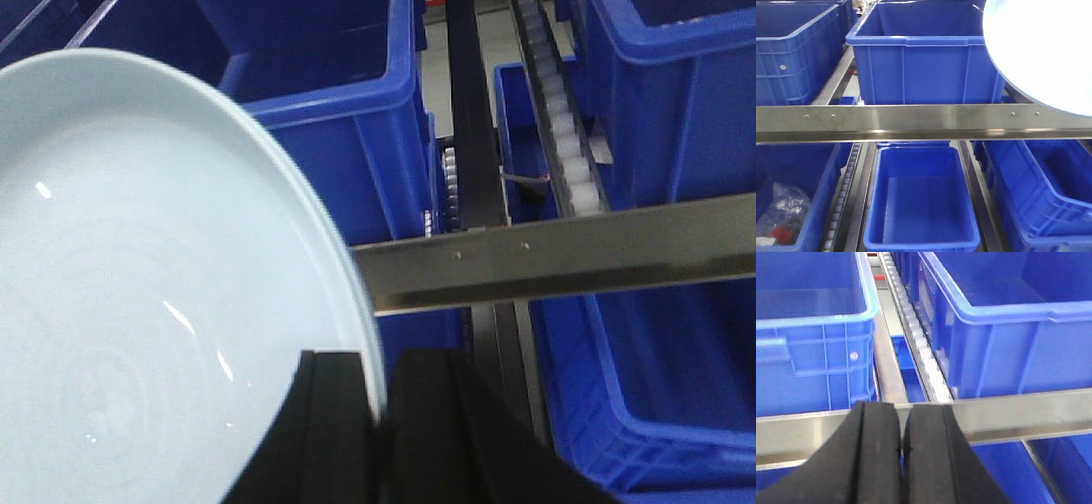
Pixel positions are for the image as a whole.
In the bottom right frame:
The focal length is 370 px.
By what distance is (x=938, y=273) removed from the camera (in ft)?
1.754

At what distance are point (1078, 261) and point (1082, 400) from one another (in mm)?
306

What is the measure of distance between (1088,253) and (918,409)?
0.713m

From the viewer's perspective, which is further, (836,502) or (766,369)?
(766,369)

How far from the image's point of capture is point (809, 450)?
0.517 m

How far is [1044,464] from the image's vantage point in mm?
1173

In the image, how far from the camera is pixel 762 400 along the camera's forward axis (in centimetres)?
45.6

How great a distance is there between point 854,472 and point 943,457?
0.023 metres

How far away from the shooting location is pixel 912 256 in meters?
0.707

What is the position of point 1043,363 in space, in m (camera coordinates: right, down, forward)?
(0.169, -0.022, 0.540)

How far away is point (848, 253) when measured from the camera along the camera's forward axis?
75.2cm

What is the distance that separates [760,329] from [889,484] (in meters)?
0.351

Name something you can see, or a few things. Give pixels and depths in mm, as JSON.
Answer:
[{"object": "roller track", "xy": [908, 319], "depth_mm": 757}]

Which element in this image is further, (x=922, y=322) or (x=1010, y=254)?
(x=1010, y=254)

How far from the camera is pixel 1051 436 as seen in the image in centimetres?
63.7

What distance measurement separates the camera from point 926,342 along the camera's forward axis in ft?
2.268

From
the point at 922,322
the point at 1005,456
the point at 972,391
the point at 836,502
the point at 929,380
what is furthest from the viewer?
the point at 1005,456

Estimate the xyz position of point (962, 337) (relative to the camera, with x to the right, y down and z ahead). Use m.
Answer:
(0.051, -0.054, 0.493)
